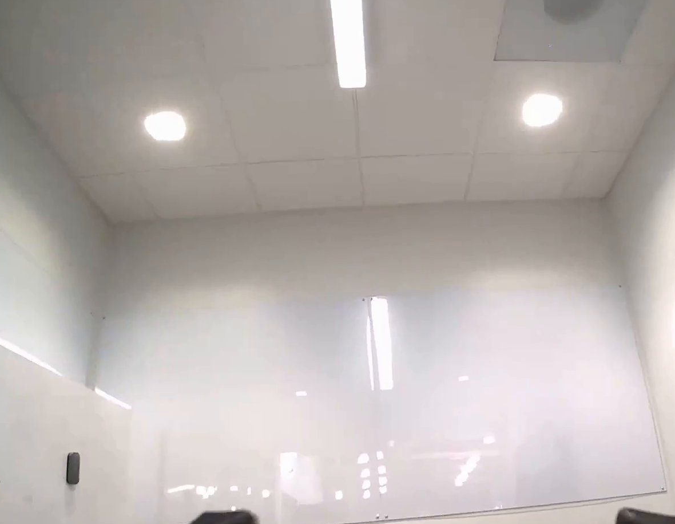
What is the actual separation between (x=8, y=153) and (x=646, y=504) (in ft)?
11.355

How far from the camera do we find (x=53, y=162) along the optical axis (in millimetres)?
2997

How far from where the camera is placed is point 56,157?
3.020m

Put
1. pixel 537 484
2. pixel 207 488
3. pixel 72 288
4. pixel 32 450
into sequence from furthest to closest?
1. pixel 72 288
2. pixel 207 488
3. pixel 537 484
4. pixel 32 450

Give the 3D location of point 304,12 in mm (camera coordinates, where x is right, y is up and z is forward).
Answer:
(-139, 991, 2336)

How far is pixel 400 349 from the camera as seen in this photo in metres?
3.009

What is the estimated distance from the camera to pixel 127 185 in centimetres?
327.2

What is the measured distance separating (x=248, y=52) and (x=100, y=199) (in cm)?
138.9

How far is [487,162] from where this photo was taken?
3.106m

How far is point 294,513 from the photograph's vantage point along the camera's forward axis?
261.9cm

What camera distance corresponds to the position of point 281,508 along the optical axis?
8.670 ft

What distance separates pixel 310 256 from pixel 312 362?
0.662 metres

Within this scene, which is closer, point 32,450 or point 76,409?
point 32,450

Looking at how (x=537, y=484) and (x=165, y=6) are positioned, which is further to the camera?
(x=537, y=484)

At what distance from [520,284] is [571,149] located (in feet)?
2.594

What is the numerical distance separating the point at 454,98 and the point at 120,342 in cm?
219.1

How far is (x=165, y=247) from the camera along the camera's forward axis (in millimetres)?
3491

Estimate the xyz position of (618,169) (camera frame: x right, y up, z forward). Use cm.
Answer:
(160.8, 58.5, 311.2)

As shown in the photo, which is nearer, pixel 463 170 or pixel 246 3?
pixel 246 3

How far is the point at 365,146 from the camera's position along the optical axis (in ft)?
9.899

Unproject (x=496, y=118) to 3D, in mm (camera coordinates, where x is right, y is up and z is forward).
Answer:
(782, 738, 2823)

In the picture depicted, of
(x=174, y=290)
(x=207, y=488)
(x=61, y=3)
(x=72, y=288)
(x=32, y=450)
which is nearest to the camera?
(x=32, y=450)

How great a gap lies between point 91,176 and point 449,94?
6.323 ft
